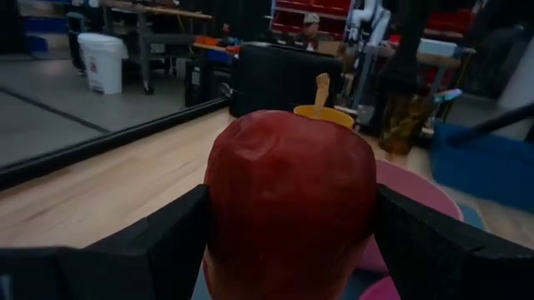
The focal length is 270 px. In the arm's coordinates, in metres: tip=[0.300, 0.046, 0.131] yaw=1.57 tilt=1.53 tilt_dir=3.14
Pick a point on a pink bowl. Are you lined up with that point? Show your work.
Pink bowl: at (401, 179)
Going straight down, the gripper lands at: (293, 199)
Error right in the image ≈ 0.157 m
Error up in the image ≈ 0.186 m
Image right, in the arm's axes = (cos(yaw), sin(yaw)) = (cos(1.57), sin(1.57)) = (0.001, 1.000)
Image up, in the arm's axes = (-sin(yaw), cos(yaw)) = (-1.000, 0.001)
Move = error right * image right + error up * image up = 0.157 * (0.001, 1.000) + 0.186 * (-1.000, 0.001) = (-0.186, 0.157) m
Goal = tip + move = (0.300, 0.046) + (-0.186, 0.157) = (0.114, 0.203) m
Distance to move = sqrt((-0.186)^2 + 0.157^2) = 0.243 m
Lined up (within 0.02 m)? 0.243 >= 0.02, so no
